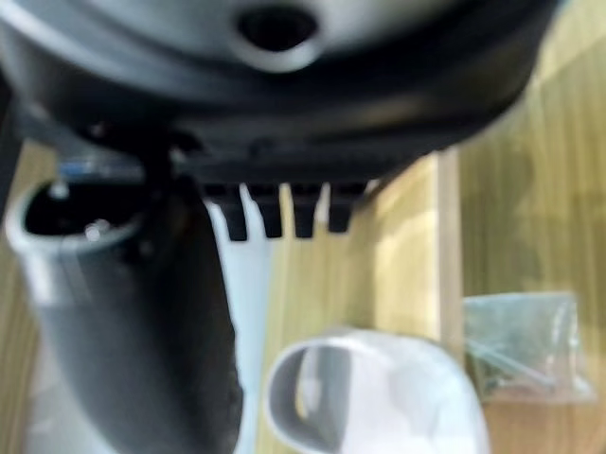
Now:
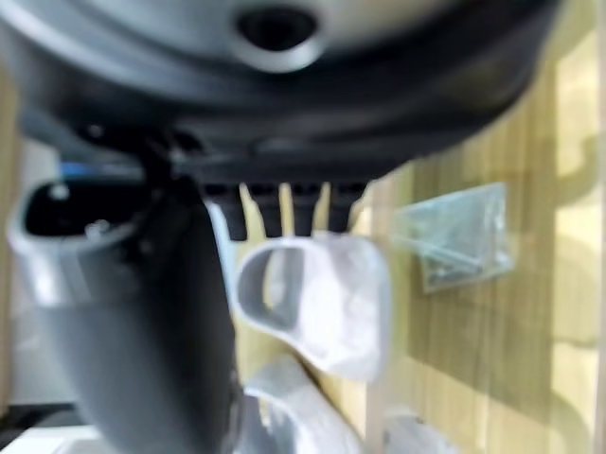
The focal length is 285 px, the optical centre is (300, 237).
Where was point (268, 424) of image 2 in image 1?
out of view
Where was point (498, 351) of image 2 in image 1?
out of view
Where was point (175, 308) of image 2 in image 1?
on the gripper
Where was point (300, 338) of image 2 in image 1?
out of view
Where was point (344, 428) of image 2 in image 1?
out of view
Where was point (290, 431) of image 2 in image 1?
out of view
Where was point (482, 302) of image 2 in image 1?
[554, 430]
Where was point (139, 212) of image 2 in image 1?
on the gripper
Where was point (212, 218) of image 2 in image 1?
on the gripper
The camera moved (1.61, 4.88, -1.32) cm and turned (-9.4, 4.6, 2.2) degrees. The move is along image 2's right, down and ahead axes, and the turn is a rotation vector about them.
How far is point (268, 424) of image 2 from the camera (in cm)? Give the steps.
Same point in image 1: out of view, so can't triangulate
Depth ≈ 26.5 cm
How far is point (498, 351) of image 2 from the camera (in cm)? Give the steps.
Same point in image 1: out of view, so can't triangulate
Depth ≈ 27.2 cm
